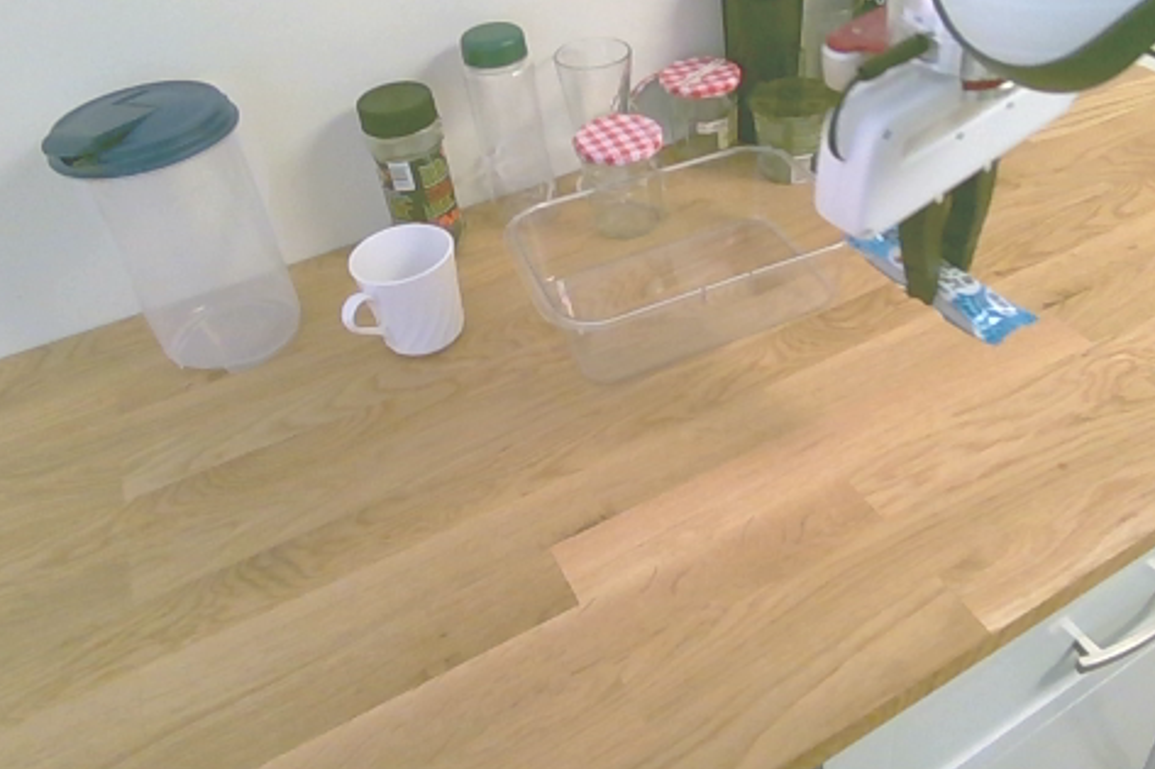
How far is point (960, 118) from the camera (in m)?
0.513
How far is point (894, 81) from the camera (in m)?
0.479
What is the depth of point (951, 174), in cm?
52.9
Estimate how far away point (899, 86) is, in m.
0.477
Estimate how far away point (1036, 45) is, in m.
0.338
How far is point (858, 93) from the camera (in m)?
0.466
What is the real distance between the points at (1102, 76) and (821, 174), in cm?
17.6
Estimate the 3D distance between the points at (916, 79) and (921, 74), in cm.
0.6
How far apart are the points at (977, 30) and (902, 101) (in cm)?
11.8
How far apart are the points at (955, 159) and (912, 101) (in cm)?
6.7
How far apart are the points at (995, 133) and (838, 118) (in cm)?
12.3
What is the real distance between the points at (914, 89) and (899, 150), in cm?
3.2
